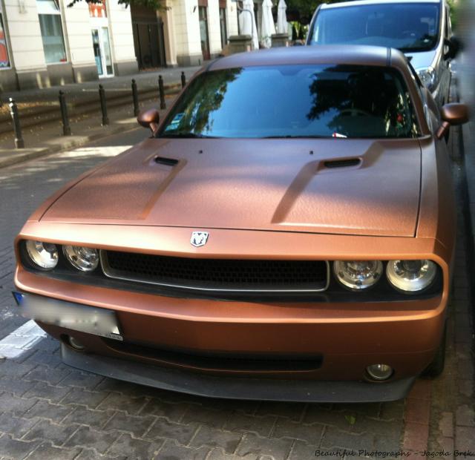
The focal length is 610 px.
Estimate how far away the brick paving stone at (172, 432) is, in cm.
284.6
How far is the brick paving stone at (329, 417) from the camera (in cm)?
287.9
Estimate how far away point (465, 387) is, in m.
3.119
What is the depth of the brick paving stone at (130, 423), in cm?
292.4
